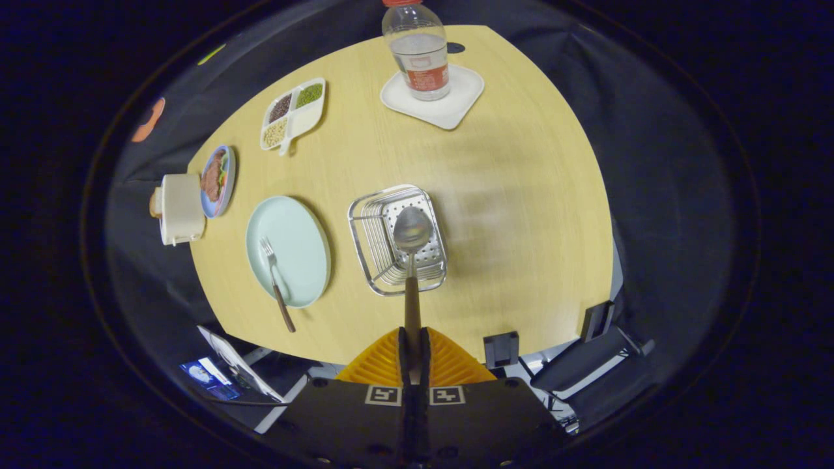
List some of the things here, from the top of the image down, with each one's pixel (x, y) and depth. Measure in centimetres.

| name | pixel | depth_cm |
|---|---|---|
| white divided dish | [466, 85] | 21.2 |
| white divided dish | [300, 121] | 25.2 |
| light green plate | [298, 241] | 28.3 |
| metal wire basket | [423, 258] | 25.5 |

